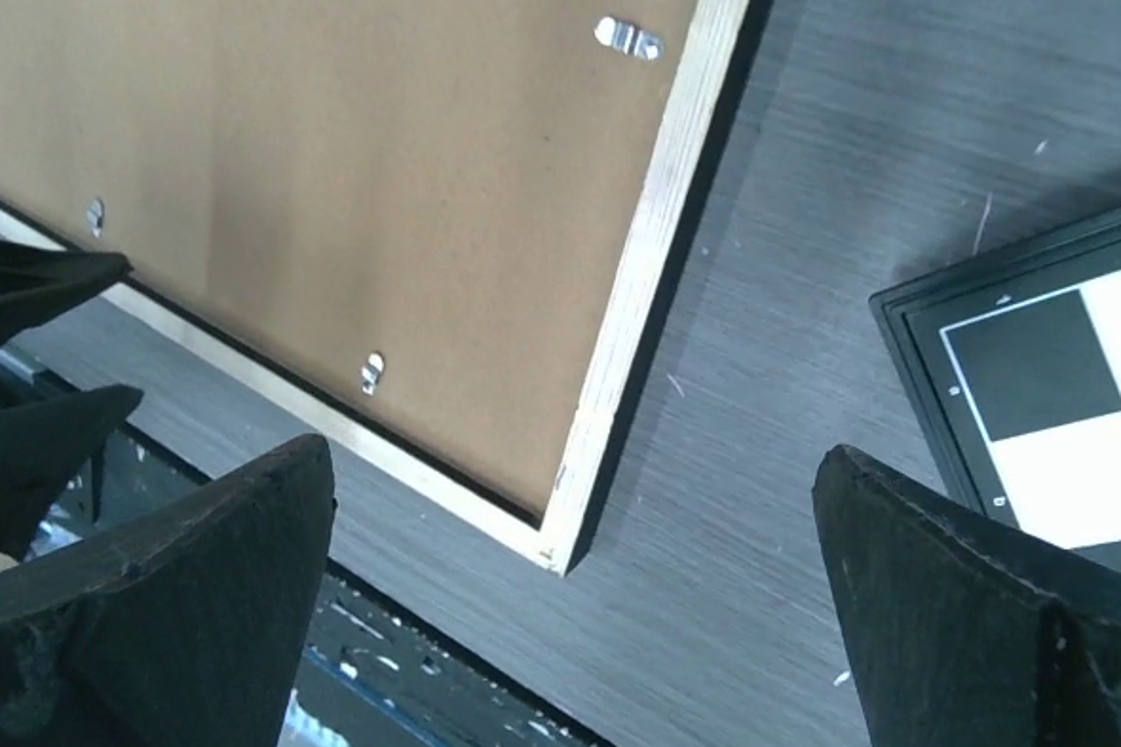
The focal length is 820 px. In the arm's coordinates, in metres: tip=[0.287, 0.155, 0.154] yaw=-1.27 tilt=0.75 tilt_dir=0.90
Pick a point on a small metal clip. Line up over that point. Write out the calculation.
Small metal clip: at (641, 44)
Spot straight below the gripper: (781, 311)
Error right in the image ≈ -0.045 m
Error up in the image ≈ 0.083 m
Image right, in the arm's axes = (cos(yaw), sin(yaw)) = (cos(-1.27), sin(-1.27)) = (0.296, -0.955)
Image up, in the arm's axes = (-sin(yaw), cos(yaw)) = (0.955, 0.296)
Move = error right × image right + error up × image up = -0.045 × (0.296, -0.955) + 0.083 × (0.955, 0.296) = (0.066, 0.068) m
New position = tip + move = (0.287, 0.155) + (0.066, 0.068) = (0.353, 0.223) m
Distance to move = √(0.066² + 0.068²) = 0.095 m
Lined up to begin with (within 0.02 m)? 0.095 ≥ 0.02, so no
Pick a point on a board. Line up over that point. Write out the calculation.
Board: at (304, 94)
Spot straight below the gripper: (781, 311)
Error right in the image ≈ -0.193 m
Error up in the image ≈ 0.071 m
Image right, in the arm's axes = (cos(yaw), sin(yaw)) = (cos(-1.27), sin(-1.27)) = (0.296, -0.955)
Image up, in the arm's axes = (-sin(yaw), cos(yaw)) = (0.955, 0.296)
Move = error right × image right + error up × image up = -0.193 × (0.296, -0.955) + 0.071 × (0.955, 0.296) = (0.011, 0.205) m
New position = tip + move = (0.287, 0.155) + (0.011, 0.205) = (0.298, 0.360) m
Distance to move = √(0.011² + 0.205²) = 0.205 m
Lined up to begin with (within 0.02 m)? 0.205 ≥ 0.02, so no
